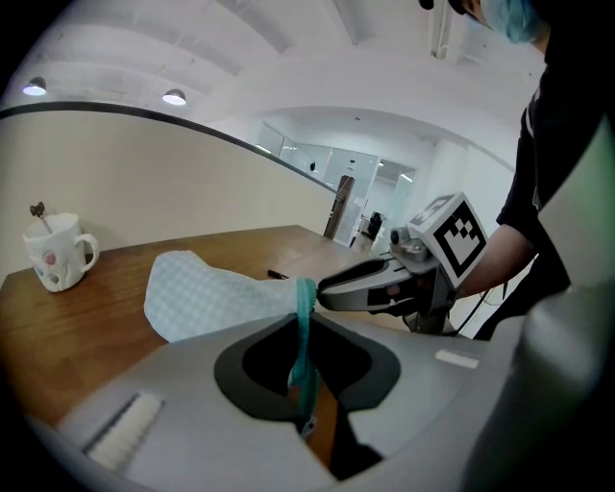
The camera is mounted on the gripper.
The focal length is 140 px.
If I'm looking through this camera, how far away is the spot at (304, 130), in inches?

144.4 in

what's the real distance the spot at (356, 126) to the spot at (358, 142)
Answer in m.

0.436 m

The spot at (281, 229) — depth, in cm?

61.7 cm

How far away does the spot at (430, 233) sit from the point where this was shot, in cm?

10.1 cm

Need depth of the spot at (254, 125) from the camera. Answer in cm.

287.3 cm

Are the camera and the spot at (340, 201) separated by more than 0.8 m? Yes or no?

yes

